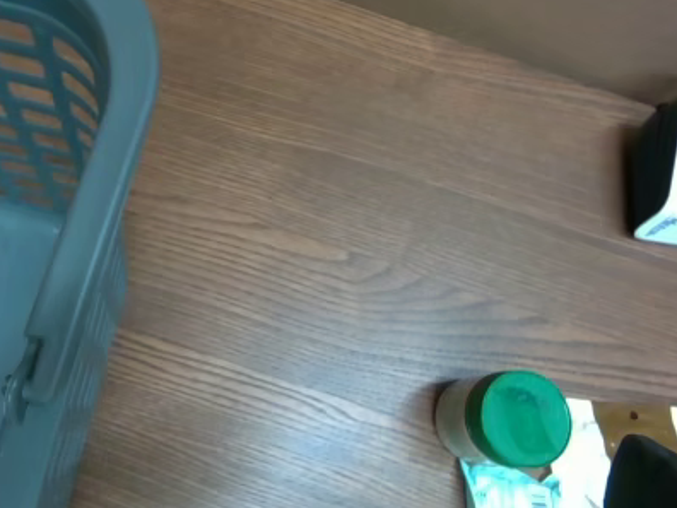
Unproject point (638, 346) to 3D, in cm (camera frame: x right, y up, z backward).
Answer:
(26.4, -8.3, -52.2)

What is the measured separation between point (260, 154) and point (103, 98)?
0.29 metres

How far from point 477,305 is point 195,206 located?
260 millimetres

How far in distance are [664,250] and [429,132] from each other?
246 mm

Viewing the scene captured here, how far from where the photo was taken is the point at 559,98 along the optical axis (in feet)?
1.93

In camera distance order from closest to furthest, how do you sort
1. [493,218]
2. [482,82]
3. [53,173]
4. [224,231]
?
[53,173] → [224,231] → [493,218] → [482,82]

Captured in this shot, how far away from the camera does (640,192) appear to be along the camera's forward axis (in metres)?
0.55

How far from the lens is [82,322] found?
6.49 inches

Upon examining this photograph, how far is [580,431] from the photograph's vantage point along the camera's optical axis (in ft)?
1.56

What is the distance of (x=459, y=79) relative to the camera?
1.867 feet

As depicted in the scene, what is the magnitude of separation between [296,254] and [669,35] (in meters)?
0.38

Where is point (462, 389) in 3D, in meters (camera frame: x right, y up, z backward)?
(0.092, -0.102, -0.429)

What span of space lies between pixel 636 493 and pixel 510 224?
457 mm

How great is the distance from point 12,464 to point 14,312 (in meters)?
0.28

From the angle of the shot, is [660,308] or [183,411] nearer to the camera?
[183,411]

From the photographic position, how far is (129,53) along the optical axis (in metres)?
0.19

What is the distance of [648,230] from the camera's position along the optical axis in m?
0.54

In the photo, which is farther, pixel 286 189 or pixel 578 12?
pixel 578 12

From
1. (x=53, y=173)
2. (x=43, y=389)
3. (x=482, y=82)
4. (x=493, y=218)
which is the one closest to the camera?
(x=43, y=389)

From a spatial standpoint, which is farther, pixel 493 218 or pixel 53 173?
pixel 493 218

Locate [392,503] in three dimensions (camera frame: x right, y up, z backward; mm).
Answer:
(41, -196, -435)

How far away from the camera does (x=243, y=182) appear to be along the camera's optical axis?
19.22 inches

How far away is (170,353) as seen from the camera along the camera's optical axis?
431 millimetres
